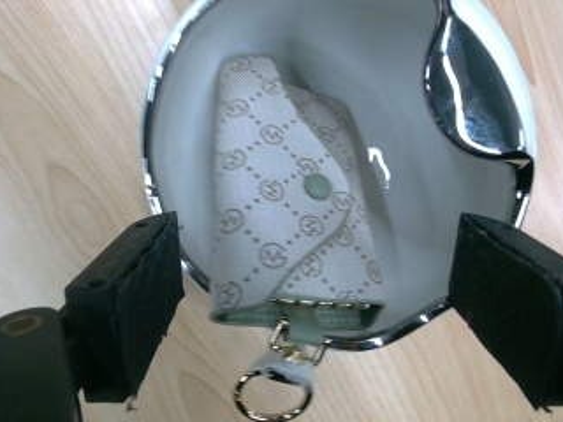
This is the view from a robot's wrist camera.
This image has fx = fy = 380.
Input: how much deeper in the frame is the spot at pixel (11, 189) than the spot at pixel (482, 334)
[centimeters] No need to be exact. Leave out the unit.
Output: 9
Input: So how far is the spot at pixel (175, 80) from the spot at pixel (81, 97)? [centimeters] No need to be exact. Leave out the unit.
Output: 9
Input: Depth of the spot at pixel (386, 331) minus depth of the spot at pixel (493, 338)? [centimeters] No need to be exact. Leave out the unit.
Output: 5
Input: Find the depth of the spot at pixel (175, 80). [centimeters] No need to be exact. Leave out the unit.
Output: 12
Input: Does the spot at pixel (282, 36) lie farther from the camera than the spot at pixel (81, 97)?
Output: No.
Input: Measure the spot at pixel (386, 331) to the spot at pixel (493, 338), straight line. [centimeters] No need to be exact. Leave out the unit.
Output: 5
